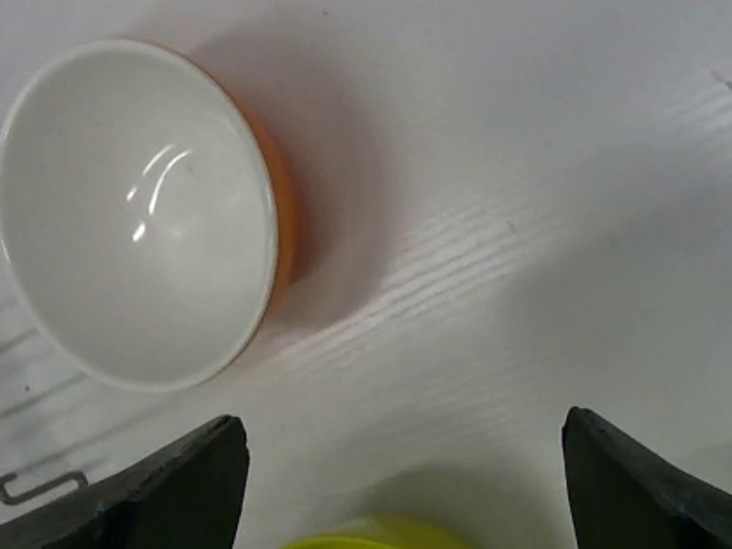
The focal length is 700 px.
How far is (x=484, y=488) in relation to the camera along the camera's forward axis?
0.860ft

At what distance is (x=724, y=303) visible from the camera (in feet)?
0.72

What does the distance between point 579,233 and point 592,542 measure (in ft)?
0.46

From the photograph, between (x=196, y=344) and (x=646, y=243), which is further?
(x=196, y=344)

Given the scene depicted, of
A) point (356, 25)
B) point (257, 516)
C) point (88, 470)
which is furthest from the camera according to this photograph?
point (88, 470)

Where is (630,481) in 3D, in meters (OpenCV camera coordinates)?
(0.038, 0.029, 0.094)

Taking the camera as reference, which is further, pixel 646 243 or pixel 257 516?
pixel 257 516

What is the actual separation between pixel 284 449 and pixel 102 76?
0.519ft

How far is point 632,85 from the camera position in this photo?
22.2 cm

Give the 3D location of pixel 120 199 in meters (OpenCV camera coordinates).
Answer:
(-0.100, -0.030, 0.297)

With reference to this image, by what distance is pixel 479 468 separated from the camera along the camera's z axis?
262mm

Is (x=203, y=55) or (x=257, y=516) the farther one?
(x=257, y=516)

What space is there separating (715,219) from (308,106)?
0.492ft

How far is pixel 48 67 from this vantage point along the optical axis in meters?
0.25

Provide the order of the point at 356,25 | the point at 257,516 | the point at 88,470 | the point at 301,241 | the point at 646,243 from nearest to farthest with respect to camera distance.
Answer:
the point at 646,243 → the point at 356,25 → the point at 301,241 → the point at 257,516 → the point at 88,470

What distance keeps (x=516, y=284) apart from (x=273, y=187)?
9.1 cm

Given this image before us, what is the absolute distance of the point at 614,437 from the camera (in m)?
0.12

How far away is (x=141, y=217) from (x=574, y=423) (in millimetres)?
225

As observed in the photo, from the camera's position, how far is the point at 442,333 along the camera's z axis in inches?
10.26

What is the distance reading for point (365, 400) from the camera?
0.28 m

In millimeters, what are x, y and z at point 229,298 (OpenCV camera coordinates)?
(-56, 10, 294)

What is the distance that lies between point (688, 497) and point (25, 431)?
34.6 cm

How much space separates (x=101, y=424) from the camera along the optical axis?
337mm
